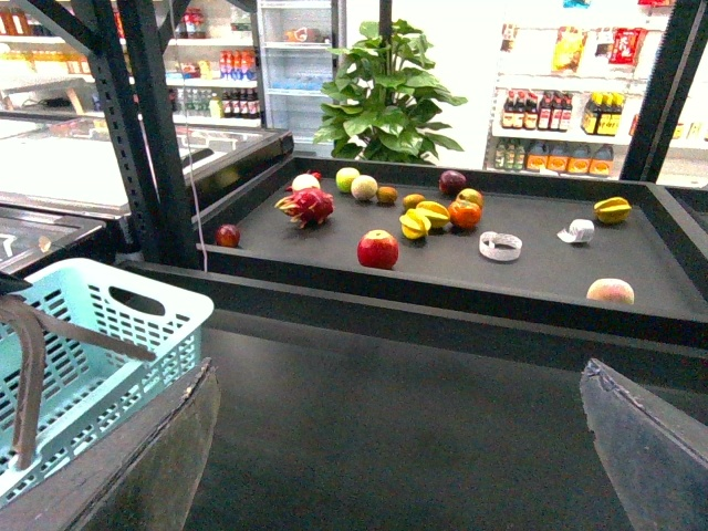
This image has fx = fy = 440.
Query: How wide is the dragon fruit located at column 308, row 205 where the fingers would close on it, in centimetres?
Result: I'd estimate 9.0 cm.
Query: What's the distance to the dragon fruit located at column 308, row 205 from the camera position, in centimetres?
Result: Estimated at 118.1 cm.
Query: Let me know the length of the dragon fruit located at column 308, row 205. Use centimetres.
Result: I'd put the dragon fruit located at column 308, row 205 at 14.2 cm.
